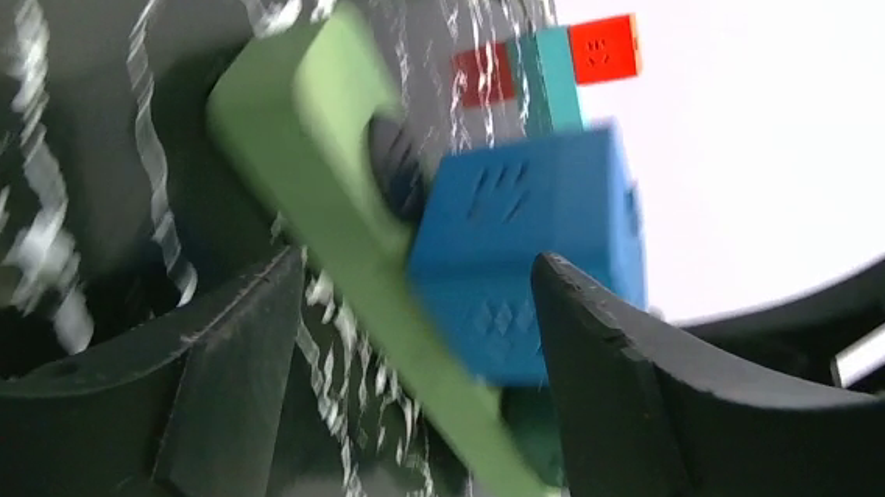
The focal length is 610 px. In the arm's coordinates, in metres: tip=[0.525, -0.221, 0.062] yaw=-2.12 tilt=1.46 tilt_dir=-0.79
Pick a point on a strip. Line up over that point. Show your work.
Strip: at (313, 126)
Spot straight below the gripper: (258, 292)
Offset right in the picture ≈ -0.023 m (measured in the arm's xy plane; from this camera angle, the point appears right of the landing spot)
Offset up in the picture ≈ 0.033 m
Picture right, in the arm's axes = (cos(yaw), sin(yaw)) = (cos(-2.12), sin(-2.12)) = (-0.522, -0.853)
Picture up, in the arm's axes = (-sin(yaw), cos(yaw)) = (0.853, -0.522)
Move = offset right × picture right + offset up × picture up = -0.023 × (-0.522, -0.853) + 0.033 × (0.853, -0.522) = (0.040, 0.002) m
Goal = tip + move = (0.525, -0.221) + (0.040, 0.002) = (0.565, -0.219) m
Length of the move = √(0.040² + 0.002²) = 0.040 m
Lined up to begin with (within 0.02 m)? 0.040 ≥ 0.02, so no
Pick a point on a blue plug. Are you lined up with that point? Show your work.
Blue plug: at (524, 250)
Spot straight below the gripper: (258, 292)
Offset right in the picture ≈ 0.023 m
Offset up in the picture ≈ 0.010 m
Picture right, in the arm's axes = (cos(yaw), sin(yaw)) = (cos(-2.12), sin(-2.12)) = (-0.522, -0.853)
Picture up, in the arm's axes = (-sin(yaw), cos(yaw)) = (0.853, -0.522)
Move = offset right × picture right + offset up × picture up = 0.023 × (-0.522, -0.853) + 0.010 × (0.853, -0.522) = (-0.003, -0.025) m
Goal = tip + move = (0.525, -0.221) + (-0.003, -0.025) = (0.522, -0.246) m
Length of the move = √((-0.003)² + (-0.025)²) = 0.025 m
Lined up (within 0.02 m)? 0.025 ≥ 0.02, so no
